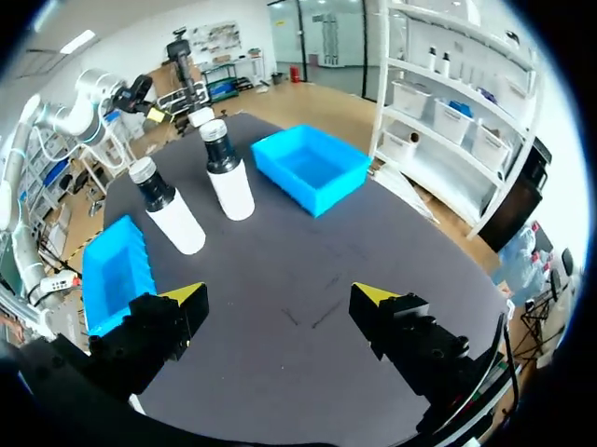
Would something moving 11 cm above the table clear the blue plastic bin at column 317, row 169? yep
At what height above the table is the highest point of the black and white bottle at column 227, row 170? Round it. 19 cm
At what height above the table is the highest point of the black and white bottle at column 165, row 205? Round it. 20 cm
